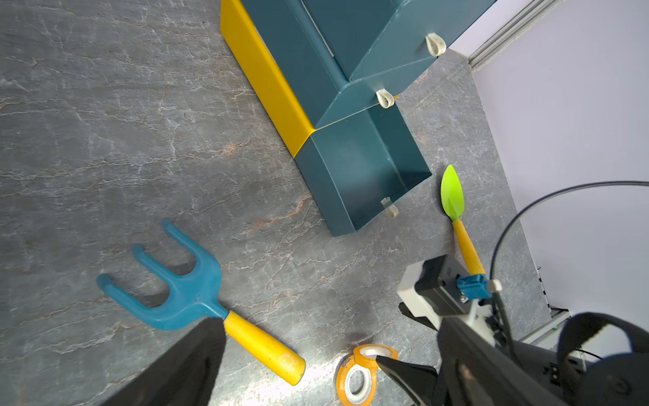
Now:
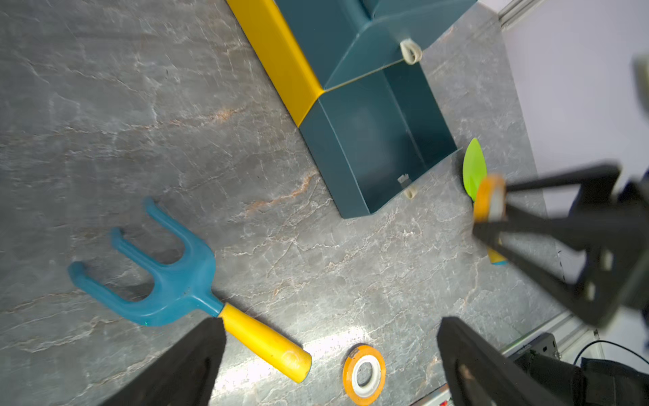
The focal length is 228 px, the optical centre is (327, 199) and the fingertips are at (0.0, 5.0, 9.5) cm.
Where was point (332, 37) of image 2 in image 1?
[320, 91]
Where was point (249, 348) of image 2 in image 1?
[249, 352]
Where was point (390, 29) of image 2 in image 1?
[367, 83]
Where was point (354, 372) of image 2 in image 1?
[347, 380]
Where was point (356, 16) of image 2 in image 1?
[338, 79]
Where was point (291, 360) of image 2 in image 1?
[287, 363]
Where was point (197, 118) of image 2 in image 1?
[208, 152]
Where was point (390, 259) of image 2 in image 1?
[377, 273]
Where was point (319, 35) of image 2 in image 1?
[311, 89]
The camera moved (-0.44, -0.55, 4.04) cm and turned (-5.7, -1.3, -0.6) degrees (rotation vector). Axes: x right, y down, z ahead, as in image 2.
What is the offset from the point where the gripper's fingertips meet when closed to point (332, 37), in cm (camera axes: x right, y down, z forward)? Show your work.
Match in image 1: (320, 91)
Lens distortion: small
Without the rotation = (320, 91) rotated by (5.7, 1.3, 0.6) degrees = (326, 62)
Parallax in y = 62 - 37 = 25 px
Pixels from centre = 62 - 199 = -137 px
Depth = (focal length * move down - pixels from centre * move ahead) / parallax = (228 * (-0.55) - (-137) * 4.04) / 25 = (-125.4 - (-553.48)) / 25 = 428.08 / 25 = 17.1 cm
Right of the camera: about 0.4 cm
Down from the camera: about -11.4 cm
From the fingertips = (right, down, depth) - fingertips = (0.4, -11.4, 17.1) - (0.0, 5.0, 9.5) = (0.4, -16.4, 7.6) cm
Would the fingertips close on that exact spot? no
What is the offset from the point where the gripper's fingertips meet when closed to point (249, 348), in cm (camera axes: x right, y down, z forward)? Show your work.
Match in image 1: (249, 352)
Lens distortion: small
Without the rotation = (249, 352) rotated by (5.7, 1.3, 0.6) degrees = (258, 319)
Parallax in y = 319 - 348 = -29 px
Pixels from centre = 319 - 199 = 120 px
Depth = (focal length * move down - pixels from centre * move ahead) / parallax = (228 * (-0.55) - 120 * 4.04) / (-29) = (-125.4 - 484.8) / (-29) = -610.2 / (-29) = 21.0 cm
Right of the camera: about -7.1 cm
Down from the camera: about 12.8 cm
From the fingertips = (right, down, depth) - fingertips = (-7.1, 12.8, 21.0) - (0.0, 5.0, 9.5) = (-7.1, 7.8, 11.5) cm
Would the fingertips close on that exact spot? no
